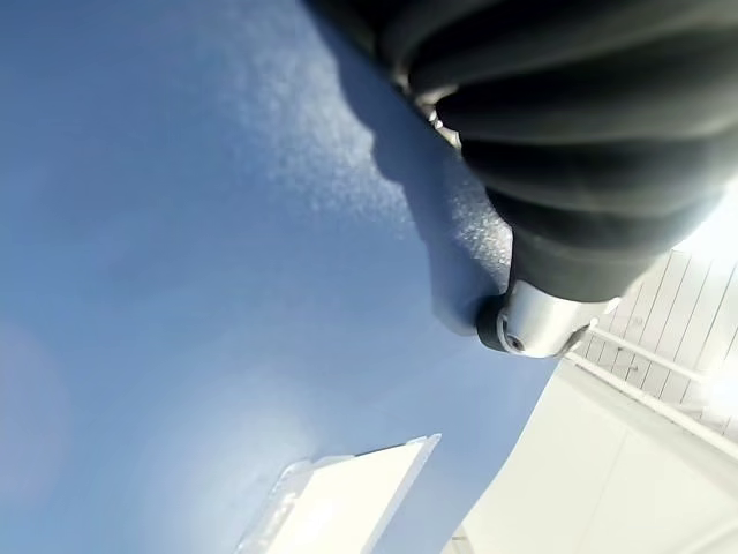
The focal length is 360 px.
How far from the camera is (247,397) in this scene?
9.6 cm

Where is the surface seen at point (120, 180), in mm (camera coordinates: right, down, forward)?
(-44, -20, 63)

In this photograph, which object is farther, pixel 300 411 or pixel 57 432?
pixel 300 411

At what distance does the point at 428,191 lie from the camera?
95 millimetres

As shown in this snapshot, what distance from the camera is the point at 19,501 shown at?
0.08m

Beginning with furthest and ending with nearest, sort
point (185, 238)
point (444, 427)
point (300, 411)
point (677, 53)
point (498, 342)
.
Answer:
point (444, 427)
point (498, 342)
point (300, 411)
point (185, 238)
point (677, 53)

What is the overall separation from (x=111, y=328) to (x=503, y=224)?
0.11m

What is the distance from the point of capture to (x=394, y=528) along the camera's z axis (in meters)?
0.19

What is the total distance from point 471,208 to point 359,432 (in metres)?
0.09

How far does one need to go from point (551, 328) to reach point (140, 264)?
106mm

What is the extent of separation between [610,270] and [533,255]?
1.8cm

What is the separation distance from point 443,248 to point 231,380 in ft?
0.22

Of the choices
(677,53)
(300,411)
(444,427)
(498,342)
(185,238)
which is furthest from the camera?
(444,427)

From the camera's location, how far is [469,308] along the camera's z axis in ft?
0.42

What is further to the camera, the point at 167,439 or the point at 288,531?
the point at 288,531

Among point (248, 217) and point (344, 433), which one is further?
point (344, 433)

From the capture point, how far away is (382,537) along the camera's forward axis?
0.18 m

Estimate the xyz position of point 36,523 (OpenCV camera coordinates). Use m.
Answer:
(-0.080, 0.053, 0.084)

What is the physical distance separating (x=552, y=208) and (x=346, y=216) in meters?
0.04

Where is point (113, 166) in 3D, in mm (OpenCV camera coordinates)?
(-45, -22, 62)

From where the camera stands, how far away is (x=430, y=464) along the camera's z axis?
0.574 ft

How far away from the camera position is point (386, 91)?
0.261 feet

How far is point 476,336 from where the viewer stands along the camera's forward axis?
141mm
